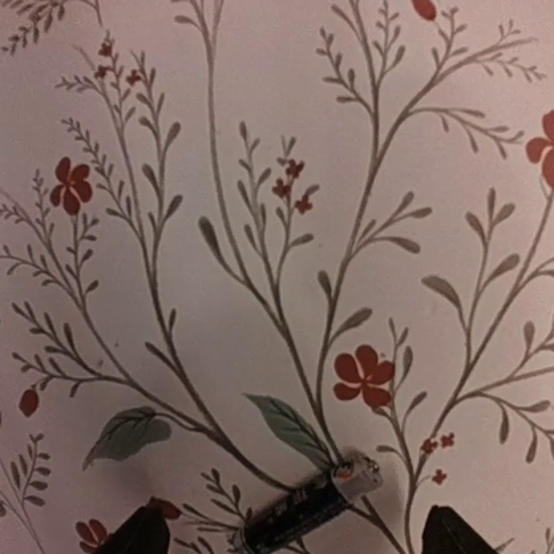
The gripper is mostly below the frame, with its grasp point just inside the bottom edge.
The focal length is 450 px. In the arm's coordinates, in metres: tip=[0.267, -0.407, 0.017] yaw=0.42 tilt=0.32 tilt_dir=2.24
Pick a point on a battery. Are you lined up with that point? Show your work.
Battery: at (326, 496)
Going straight down, the gripper lands at: (299, 507)
Offset right in the picture: about 0.007 m
Offset up in the picture: about 0.003 m
Picture right, in the arm's axes = (cos(yaw), sin(yaw)) = (cos(0.42), sin(0.42)) = (0.913, 0.408)
Picture up, in the arm's axes = (-sin(yaw), cos(yaw)) = (-0.408, 0.913)
Move = offset right * picture right + offset up * picture up = 0.007 * (0.913, 0.408) + 0.003 * (-0.408, 0.913) = (0.005, 0.006) m
Goal = tip + move = (0.267, -0.407) + (0.005, 0.006) = (0.272, -0.401) m
Distance to move = sqrt(0.005^2 + 0.006^2) = 0.008 m
Lined up (within 0.02 m)? 0.008 < 0.02, so yes
